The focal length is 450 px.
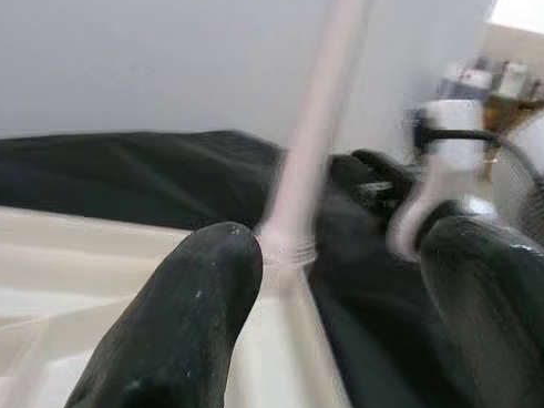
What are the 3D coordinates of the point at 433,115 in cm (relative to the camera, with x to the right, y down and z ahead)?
(10.7, -5.8, 29.4)

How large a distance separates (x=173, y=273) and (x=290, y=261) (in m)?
0.31

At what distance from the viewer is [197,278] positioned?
7.0 cm

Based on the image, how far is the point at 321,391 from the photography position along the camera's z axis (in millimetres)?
266

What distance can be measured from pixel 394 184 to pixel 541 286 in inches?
10.73

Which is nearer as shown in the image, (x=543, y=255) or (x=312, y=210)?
(x=543, y=255)

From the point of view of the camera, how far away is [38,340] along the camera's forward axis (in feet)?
0.88

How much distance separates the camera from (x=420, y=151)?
30.0cm

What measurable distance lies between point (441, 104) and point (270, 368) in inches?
8.06

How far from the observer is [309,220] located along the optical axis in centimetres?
38.2

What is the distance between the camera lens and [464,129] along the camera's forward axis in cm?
28.9

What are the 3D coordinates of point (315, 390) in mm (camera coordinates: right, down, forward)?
(26, 113, 269)

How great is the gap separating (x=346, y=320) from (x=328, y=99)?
18.0 cm

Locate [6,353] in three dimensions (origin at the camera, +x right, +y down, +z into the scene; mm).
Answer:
(-149, 84, 260)

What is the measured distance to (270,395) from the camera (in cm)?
26.4

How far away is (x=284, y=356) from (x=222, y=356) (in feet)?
0.79

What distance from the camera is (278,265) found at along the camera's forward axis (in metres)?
0.38

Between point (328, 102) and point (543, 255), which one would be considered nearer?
point (543, 255)

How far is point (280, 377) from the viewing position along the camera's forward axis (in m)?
0.28

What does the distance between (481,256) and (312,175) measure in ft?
0.96
